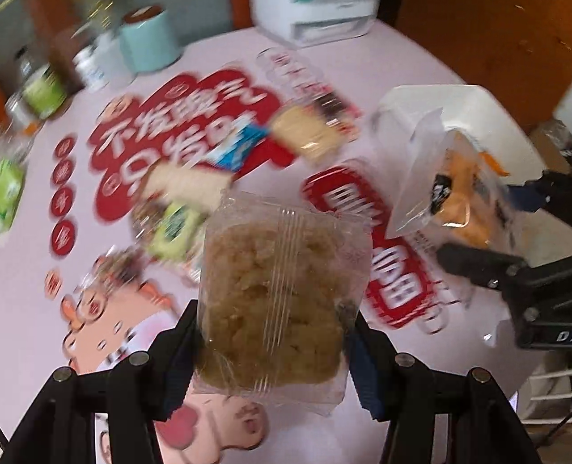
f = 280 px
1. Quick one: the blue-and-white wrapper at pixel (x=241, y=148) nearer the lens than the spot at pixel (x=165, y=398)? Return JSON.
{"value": false}
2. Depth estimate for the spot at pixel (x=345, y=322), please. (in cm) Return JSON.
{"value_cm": 9.7}
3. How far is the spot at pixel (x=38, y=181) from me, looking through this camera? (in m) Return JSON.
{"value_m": 0.334}
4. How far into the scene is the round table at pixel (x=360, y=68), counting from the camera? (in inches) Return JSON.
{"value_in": 18.2}
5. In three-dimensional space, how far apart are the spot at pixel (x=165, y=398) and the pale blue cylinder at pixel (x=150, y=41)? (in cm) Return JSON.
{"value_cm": 56.8}
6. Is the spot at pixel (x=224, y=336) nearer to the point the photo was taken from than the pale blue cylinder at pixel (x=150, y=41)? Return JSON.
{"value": true}
